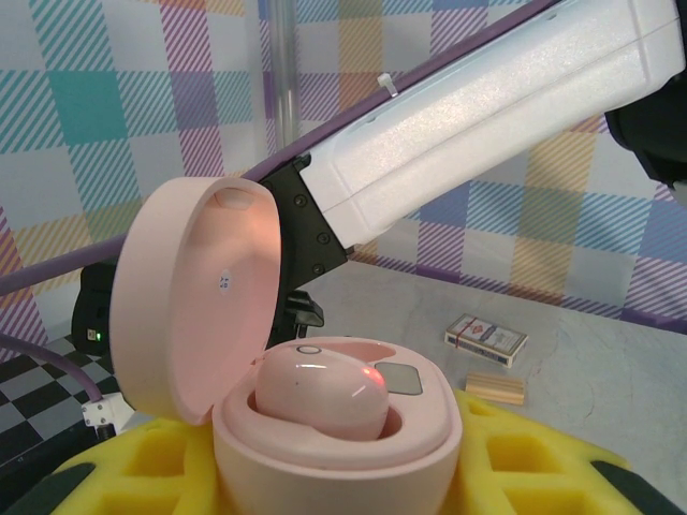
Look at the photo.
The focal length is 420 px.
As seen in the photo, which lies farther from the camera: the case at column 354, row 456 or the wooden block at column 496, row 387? the wooden block
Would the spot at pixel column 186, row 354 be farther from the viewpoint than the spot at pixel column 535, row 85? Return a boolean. false
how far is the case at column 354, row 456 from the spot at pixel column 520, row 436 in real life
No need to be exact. 32 mm
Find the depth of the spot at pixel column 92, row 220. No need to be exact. 578 mm
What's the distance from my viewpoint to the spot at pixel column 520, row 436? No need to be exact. 67 mm
